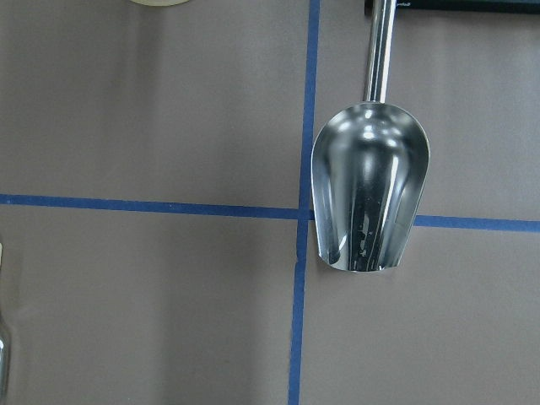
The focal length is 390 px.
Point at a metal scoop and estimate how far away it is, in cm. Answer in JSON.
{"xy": [369, 190], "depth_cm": 33.6}
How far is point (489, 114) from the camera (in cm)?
36.3
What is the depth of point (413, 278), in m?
0.356
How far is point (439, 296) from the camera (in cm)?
35.3
